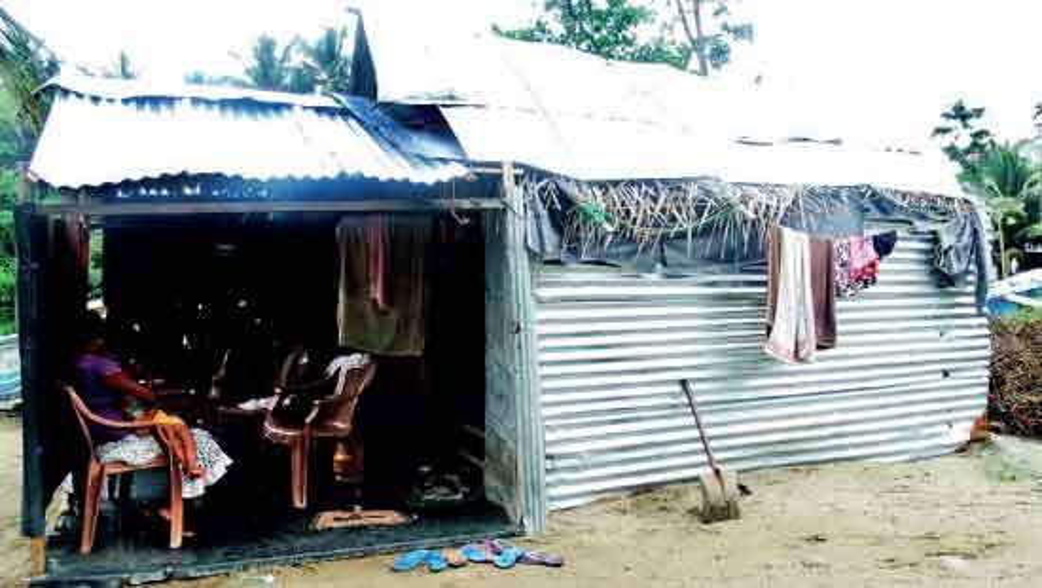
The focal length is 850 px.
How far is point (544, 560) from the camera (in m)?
5.154
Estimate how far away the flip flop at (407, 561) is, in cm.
508.8
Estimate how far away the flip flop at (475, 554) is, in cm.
520.7
